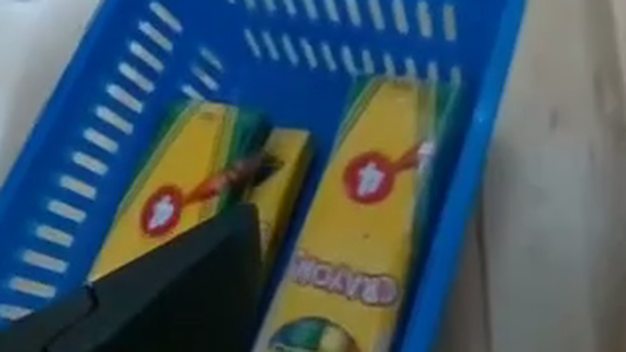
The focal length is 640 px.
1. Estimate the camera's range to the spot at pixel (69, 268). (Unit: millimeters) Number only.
182
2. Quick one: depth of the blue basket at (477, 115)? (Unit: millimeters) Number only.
139
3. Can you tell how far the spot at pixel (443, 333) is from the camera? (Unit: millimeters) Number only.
177
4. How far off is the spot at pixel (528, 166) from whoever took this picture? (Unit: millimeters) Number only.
185
